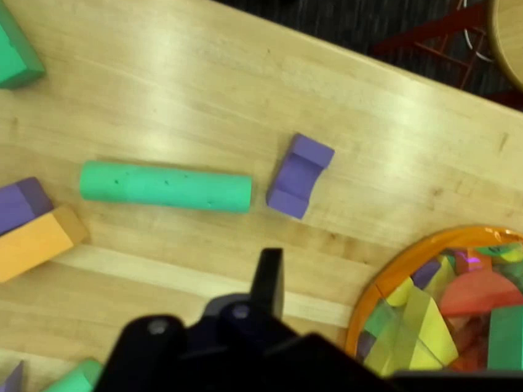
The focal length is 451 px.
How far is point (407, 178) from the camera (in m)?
0.486
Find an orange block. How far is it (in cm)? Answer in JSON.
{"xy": [32, 243], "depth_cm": 41.4}
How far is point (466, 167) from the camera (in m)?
0.493
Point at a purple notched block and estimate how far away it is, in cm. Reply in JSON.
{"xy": [299, 176], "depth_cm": 44.0}
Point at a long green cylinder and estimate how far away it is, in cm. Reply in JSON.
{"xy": [165, 186], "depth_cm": 41.7}
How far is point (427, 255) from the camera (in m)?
0.475
